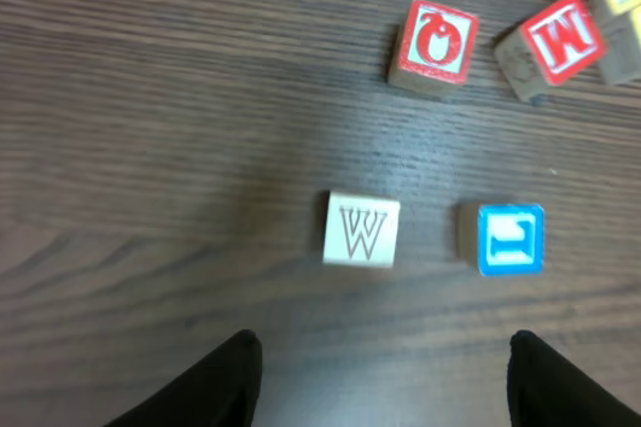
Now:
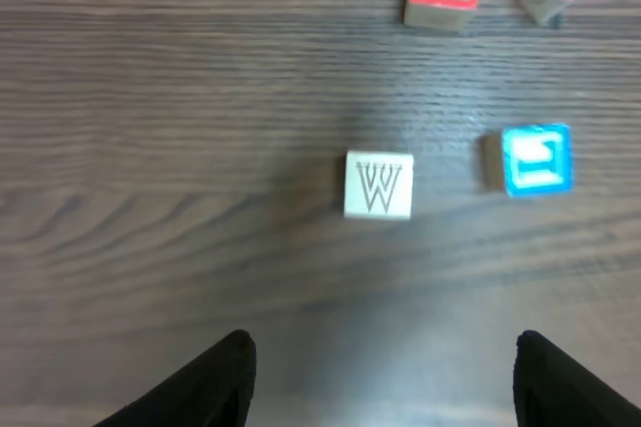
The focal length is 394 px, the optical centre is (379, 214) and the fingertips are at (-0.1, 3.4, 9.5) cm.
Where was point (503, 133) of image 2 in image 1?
[480, 209]
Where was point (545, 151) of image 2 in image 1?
[518, 230]
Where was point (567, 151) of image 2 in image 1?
[540, 233]
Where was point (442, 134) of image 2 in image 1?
[416, 198]
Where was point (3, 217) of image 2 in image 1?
out of view
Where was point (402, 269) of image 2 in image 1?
[364, 334]
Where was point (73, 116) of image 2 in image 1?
[0, 138]
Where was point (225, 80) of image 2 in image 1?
[190, 119]
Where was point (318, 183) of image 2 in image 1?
[282, 238]
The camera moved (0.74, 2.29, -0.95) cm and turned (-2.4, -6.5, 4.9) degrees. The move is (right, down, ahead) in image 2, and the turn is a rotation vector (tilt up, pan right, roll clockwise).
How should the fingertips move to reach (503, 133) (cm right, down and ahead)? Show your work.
Match in image 1: (480, 209)
Lens distortion: small
Corrected for the turn = (480, 209) rotated by (2.4, 6.5, -4.9) degrees = (528, 181)
Shift in y = 181 - 133 = 48 px
Pixels from centre = 181 - 214 = -33 px
Depth = (focal length * move down - pixels from centre * move ahead) / shift = (394 * 2.29 - (-33) * (-0.95)) / 48 = (902.26 - 31.35) / 48 = 870.91 / 48 = 18.1 cm
Right of the camera = (x - centre x) * depth / focal length = (503 - 379) * 18.1 / 394 = 5.7 cm
Down from the camera = (y - centre y) * depth / focal length = (133 - 214) * 18.1 / 394 = -3.7 cm
From the fingertips = (right, down, depth) - fingertips = (5.7, -3.7, 18.1) - (-0.1, 3.4, 9.5) = (5.8, -7.1, 8.6) cm
Between the fingers? no
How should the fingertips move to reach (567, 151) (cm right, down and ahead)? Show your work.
Match in image 1: (540, 233)
Lens distortion: small
Corrected for the turn = (540, 233) rotated by (2.4, 6.5, -4.9) degrees = (595, 201)
Shift in y = 201 - 151 = 50 px
Pixels from centre = 201 - 214 = -13 px
Depth = (focal length * move down - pixels from centre * move ahead) / shift = (394 * 2.29 - (-13) * (-0.95)) / 50 = (902.26 - 12.35) / 50 = 889.91 / 50 = 17.8 cm
Right of the camera = (x - centre x) * depth / focal length = (567 - 379) * 17.8 / 394 = 8.5 cm
Down from the camera = (y - centre y) * depth / focal length = (151 - 214) * 17.8 / 394 = -2.8 cm
From the fingertips = (right, down, depth) - fingertips = (8.5, -2.8, 17.8) - (-0.1, 3.4, 9.5) = (8.6, -6.2, 8.3) cm
Between the fingers? no
